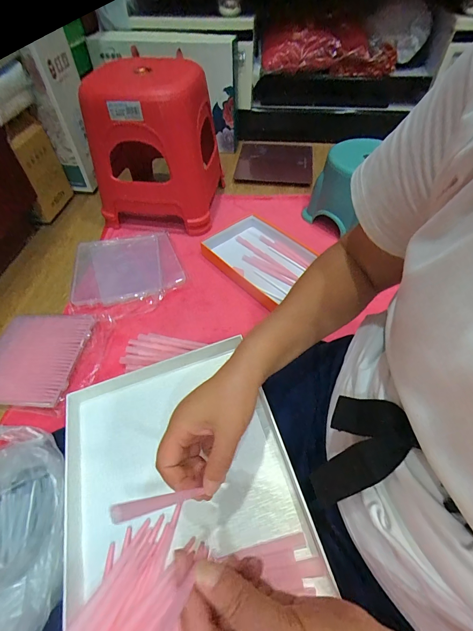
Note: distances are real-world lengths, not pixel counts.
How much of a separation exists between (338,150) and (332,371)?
0.677 meters

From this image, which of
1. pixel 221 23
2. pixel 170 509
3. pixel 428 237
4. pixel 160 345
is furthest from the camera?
pixel 221 23

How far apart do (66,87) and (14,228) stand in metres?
0.390

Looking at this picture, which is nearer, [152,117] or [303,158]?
[152,117]

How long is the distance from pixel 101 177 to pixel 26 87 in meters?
0.257

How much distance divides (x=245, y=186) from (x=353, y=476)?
0.949m

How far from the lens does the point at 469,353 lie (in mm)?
169

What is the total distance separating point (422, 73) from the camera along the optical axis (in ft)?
3.503

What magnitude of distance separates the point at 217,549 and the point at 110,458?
0.166 meters

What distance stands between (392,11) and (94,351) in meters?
1.393

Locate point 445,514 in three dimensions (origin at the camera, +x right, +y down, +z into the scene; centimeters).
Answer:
(14.1, 13.3, 20.9)

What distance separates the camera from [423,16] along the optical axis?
1001 millimetres

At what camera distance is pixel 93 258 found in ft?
2.545

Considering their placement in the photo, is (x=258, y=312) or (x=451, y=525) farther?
(x=258, y=312)

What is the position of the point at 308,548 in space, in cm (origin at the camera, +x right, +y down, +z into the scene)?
(7.3, 23.5, 31.3)

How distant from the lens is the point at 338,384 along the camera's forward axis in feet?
1.183

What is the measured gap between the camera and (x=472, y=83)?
7.61 inches

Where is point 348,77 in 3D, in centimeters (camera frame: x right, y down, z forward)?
(39.0, -82.5, 107.8)

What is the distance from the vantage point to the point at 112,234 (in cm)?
88.5

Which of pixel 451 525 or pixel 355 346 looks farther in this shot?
pixel 355 346

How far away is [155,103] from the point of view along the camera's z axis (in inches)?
24.06

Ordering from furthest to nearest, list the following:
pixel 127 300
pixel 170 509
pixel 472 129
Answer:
1. pixel 127 300
2. pixel 170 509
3. pixel 472 129

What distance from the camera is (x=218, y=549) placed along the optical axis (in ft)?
1.059
